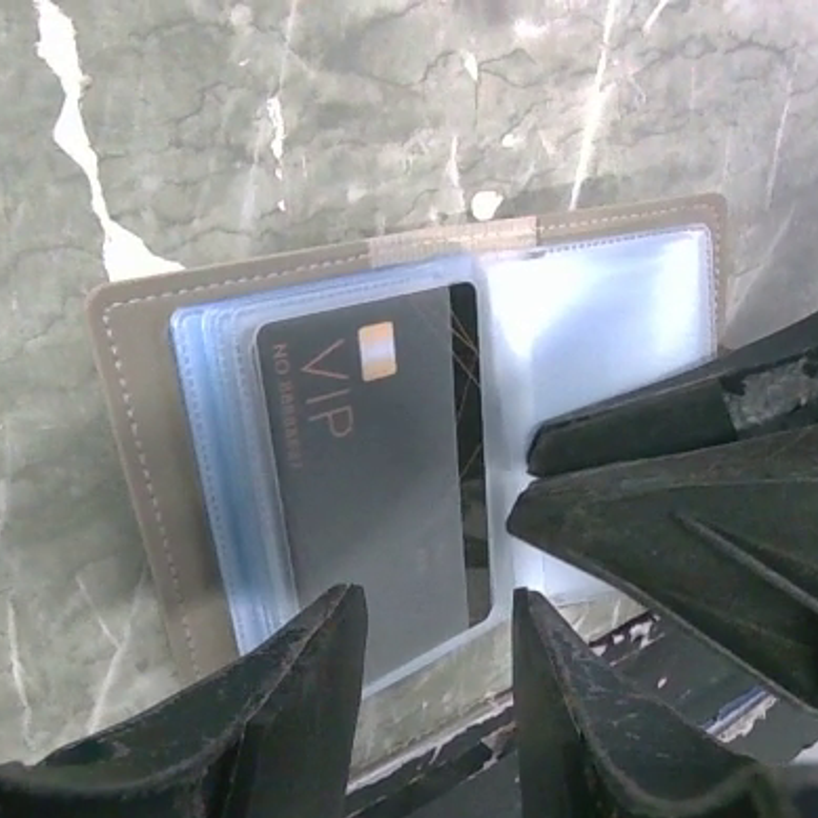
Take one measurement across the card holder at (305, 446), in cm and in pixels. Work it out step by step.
Real size ≈ 9.9 cm
Edge pixels: (402, 237), (471, 639)
Size in pixels = √((471 − 402)² + (639 − 237)²) = 408 px
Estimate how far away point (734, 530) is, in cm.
16.7
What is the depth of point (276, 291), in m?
0.164
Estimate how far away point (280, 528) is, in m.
0.169
